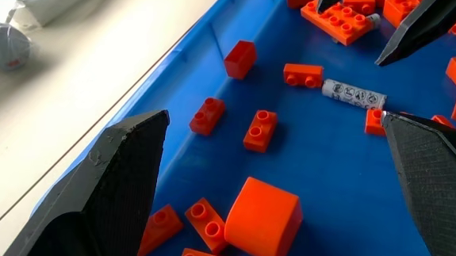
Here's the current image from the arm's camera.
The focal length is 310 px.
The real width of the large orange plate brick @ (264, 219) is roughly 3.6 centimetres.
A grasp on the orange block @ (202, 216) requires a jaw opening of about 1.5 centimetres.
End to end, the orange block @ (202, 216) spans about 3.1 centimetres.
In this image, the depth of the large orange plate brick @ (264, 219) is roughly 15.5 centimetres.
